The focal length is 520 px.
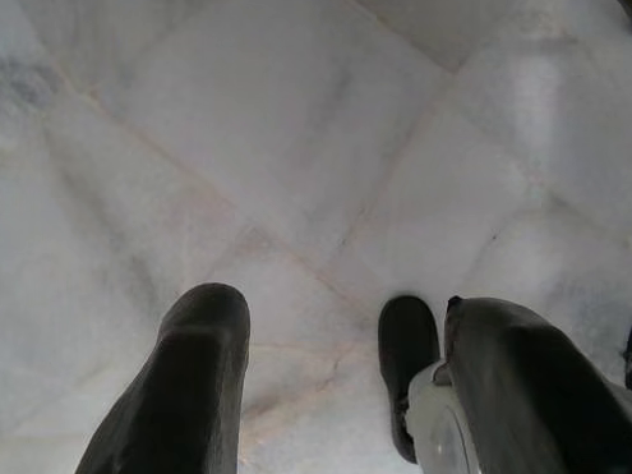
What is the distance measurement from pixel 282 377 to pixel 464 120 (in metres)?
0.394

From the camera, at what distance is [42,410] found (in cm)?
67.8

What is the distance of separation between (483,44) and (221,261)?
1.397 ft

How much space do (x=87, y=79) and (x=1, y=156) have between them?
0.154 m

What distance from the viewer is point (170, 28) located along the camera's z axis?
68.5 centimetres

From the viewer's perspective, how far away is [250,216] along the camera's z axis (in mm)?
670

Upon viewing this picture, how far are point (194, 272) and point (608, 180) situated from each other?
0.524 m

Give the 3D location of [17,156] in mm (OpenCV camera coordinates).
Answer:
(-397, -107, 689)

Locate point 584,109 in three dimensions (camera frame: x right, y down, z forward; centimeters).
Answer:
(32.8, -15.6, 65.6)

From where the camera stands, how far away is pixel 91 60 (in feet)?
2.263

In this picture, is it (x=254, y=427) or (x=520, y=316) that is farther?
(x=254, y=427)

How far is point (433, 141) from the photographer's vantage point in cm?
66.3

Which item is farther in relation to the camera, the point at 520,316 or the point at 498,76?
the point at 498,76

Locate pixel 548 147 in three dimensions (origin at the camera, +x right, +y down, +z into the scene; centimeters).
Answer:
(28.6, -10.9, 65.5)

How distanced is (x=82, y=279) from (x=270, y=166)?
0.288 metres

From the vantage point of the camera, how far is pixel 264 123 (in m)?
0.671

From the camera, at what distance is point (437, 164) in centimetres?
66.1

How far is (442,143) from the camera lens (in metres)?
0.662

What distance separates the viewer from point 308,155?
0.669m

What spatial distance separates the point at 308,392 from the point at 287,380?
3.0 cm

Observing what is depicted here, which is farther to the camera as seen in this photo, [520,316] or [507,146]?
[507,146]
